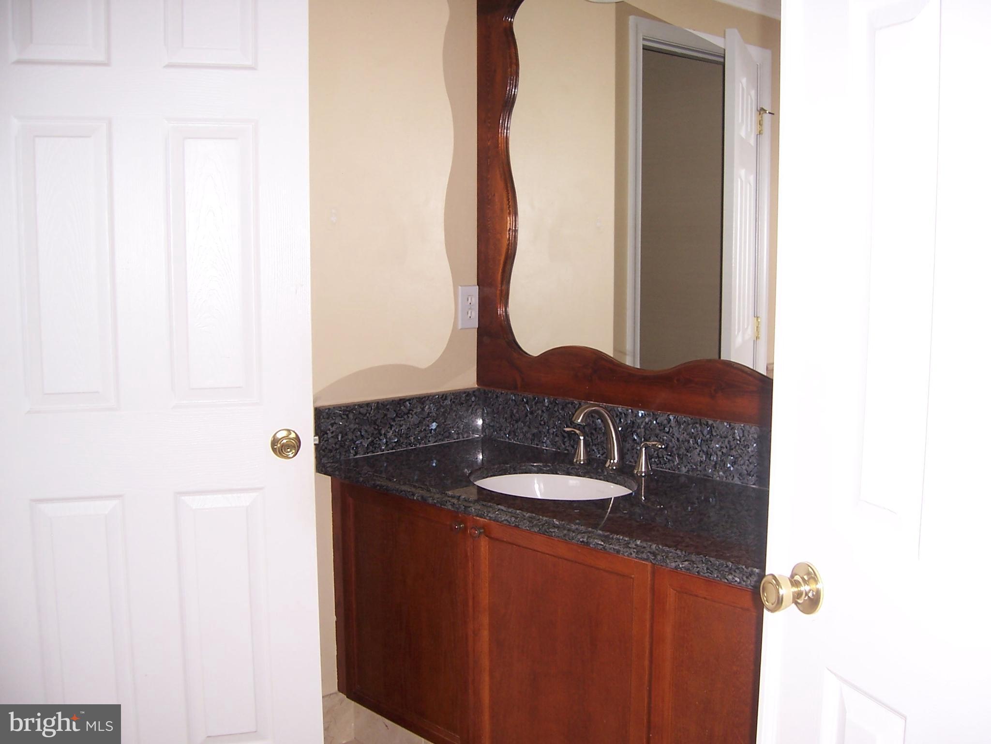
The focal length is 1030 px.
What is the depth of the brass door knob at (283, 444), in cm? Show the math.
Endpoints: (285, 428), (285, 459)
Real span ≈ 6.6 cm
Span in pixels = 459 − 428 = 31 px
Depth = focal length × real span ÷ span in pixels = 1030 × 6.6 ÷ 31 = 219.3 cm
